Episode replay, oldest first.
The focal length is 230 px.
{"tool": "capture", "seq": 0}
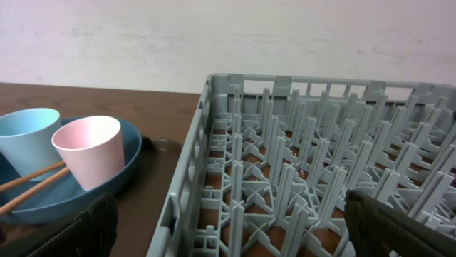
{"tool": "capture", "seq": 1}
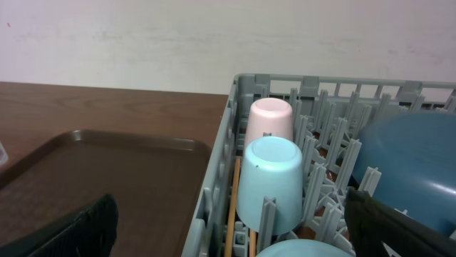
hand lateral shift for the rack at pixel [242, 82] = right by 1.2in
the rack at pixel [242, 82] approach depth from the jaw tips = 15.2in
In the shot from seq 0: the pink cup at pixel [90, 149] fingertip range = 8.6in
